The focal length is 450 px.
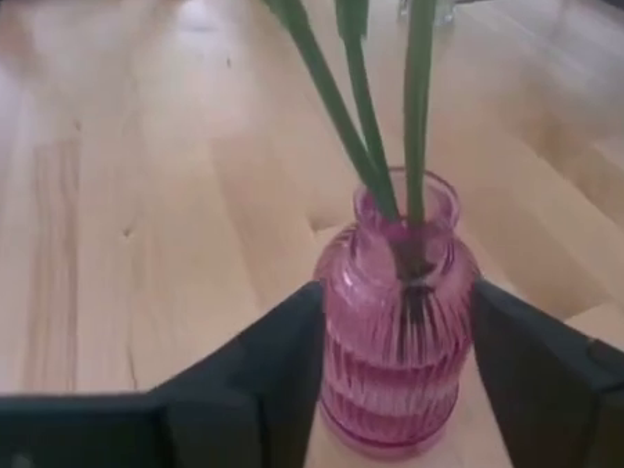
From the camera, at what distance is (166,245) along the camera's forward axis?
29.3cm

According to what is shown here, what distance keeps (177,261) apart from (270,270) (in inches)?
2.28

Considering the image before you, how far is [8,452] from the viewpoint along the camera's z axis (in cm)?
3.8

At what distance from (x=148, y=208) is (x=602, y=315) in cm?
29.2

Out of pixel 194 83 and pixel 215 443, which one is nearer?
pixel 215 443

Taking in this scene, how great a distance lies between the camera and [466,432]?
20.2 cm

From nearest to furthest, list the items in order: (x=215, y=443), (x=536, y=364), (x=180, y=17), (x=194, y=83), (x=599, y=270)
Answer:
(x=215, y=443)
(x=536, y=364)
(x=599, y=270)
(x=194, y=83)
(x=180, y=17)

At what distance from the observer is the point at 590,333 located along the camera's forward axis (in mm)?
229

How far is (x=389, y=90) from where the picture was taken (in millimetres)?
402

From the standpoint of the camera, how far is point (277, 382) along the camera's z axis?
62 mm

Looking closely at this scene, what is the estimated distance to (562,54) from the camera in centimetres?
43.6

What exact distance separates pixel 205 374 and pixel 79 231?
279 mm

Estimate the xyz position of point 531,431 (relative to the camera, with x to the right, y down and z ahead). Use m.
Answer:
(0.038, 0.035, 0.075)

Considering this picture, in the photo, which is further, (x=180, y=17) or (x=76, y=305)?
(x=180, y=17)

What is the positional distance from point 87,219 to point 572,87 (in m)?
0.419

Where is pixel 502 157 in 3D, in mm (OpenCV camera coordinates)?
(148, -59, 332)

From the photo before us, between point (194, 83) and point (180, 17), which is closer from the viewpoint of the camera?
point (194, 83)

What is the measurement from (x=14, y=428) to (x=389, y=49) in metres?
0.478

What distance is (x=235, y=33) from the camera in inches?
19.45

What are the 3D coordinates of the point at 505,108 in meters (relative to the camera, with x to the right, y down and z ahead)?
(0.170, -0.110, 0.374)

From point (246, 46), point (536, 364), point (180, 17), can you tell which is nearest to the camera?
point (536, 364)

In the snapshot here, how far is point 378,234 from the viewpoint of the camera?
11.6 centimetres

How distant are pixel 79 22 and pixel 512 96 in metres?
0.475
